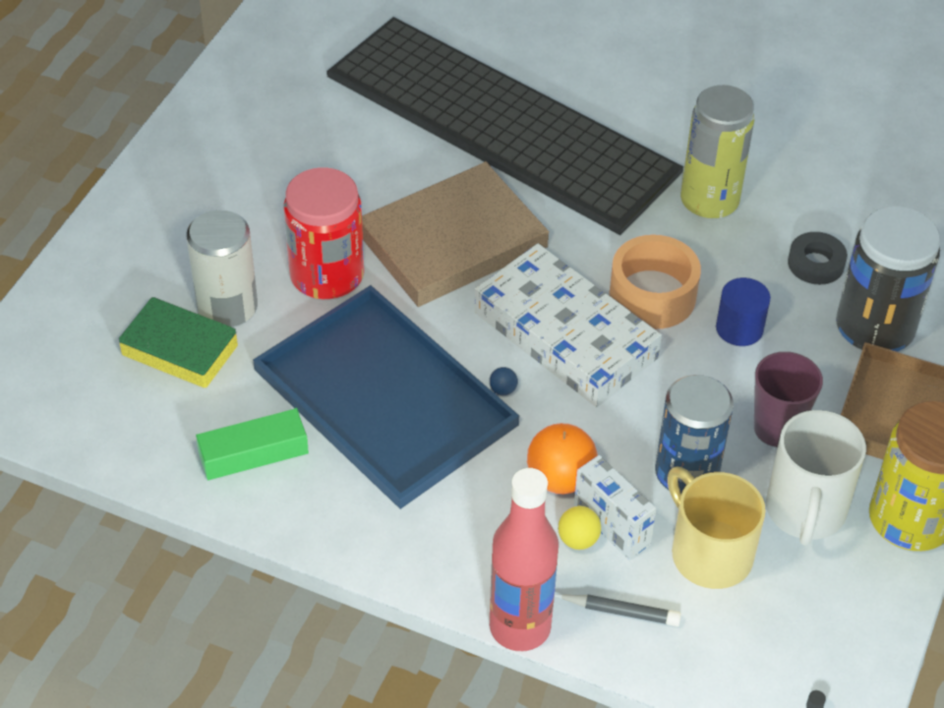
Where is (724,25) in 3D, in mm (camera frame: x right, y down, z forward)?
(319, -416, 2337)

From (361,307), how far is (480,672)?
76.8cm

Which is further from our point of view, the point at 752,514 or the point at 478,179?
the point at 478,179

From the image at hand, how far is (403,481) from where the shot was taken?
73.65 inches

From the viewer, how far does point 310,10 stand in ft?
7.687

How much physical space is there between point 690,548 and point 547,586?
16.8cm

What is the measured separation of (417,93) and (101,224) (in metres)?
0.410

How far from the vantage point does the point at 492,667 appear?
2.596 meters

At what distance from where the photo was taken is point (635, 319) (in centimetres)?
196.5

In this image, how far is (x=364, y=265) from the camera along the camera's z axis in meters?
2.063

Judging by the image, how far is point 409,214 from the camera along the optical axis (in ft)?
6.812

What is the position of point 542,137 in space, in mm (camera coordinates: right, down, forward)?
(83, -255, 2176)

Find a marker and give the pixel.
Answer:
[624, 609]

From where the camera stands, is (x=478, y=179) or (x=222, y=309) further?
(x=478, y=179)

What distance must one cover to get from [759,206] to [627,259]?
0.660 feet

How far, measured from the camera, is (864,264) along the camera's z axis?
190.6 centimetres

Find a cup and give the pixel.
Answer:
[783,392]

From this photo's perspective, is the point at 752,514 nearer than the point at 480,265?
Yes

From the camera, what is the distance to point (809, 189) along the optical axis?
2.152 m
